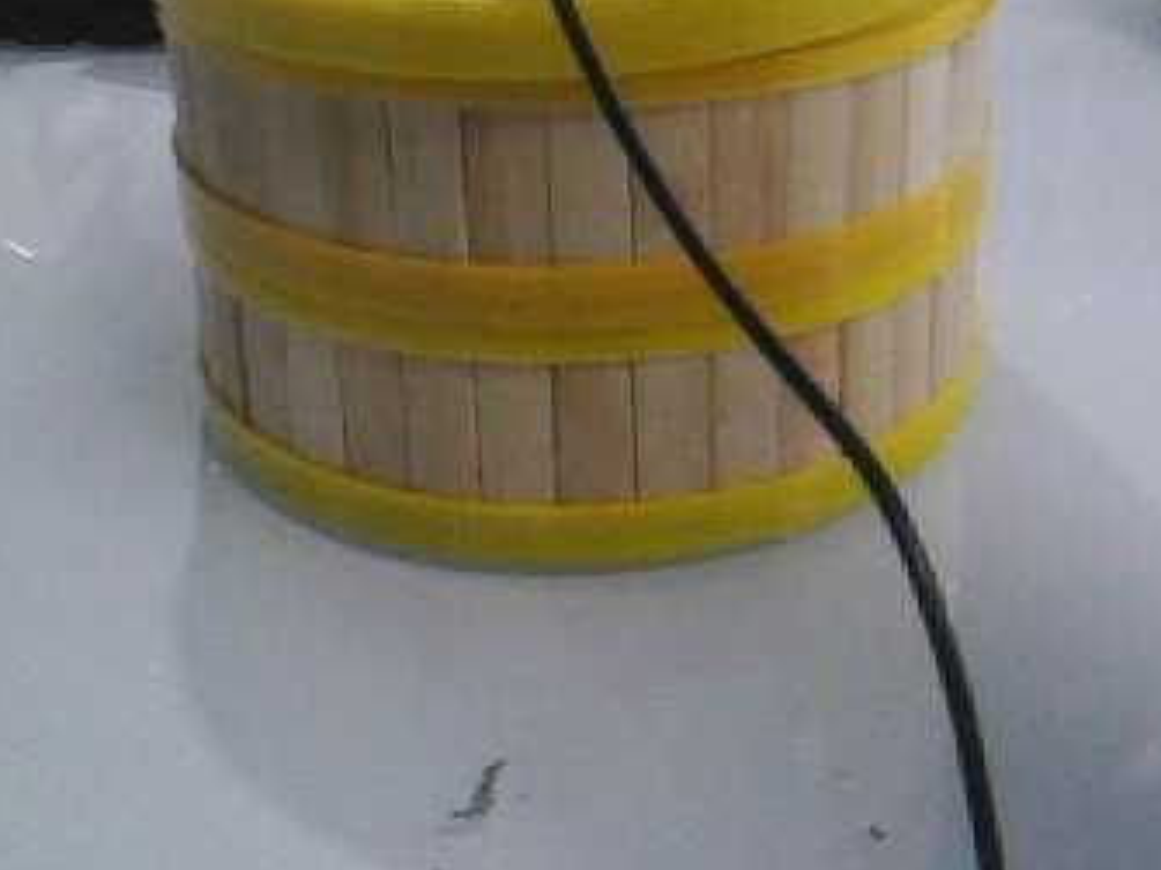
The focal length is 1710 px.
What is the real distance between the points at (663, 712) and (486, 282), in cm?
10.0
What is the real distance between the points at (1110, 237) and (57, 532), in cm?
34.6
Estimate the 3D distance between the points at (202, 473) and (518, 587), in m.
0.101
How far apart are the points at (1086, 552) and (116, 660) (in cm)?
22.6
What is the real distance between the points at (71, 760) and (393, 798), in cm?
6.9
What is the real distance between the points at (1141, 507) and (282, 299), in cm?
21.8
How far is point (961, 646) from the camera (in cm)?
37.9
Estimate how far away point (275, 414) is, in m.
0.416
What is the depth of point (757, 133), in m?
0.370
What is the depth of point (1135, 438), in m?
0.459
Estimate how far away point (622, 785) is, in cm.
34.2
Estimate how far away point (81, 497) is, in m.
0.437
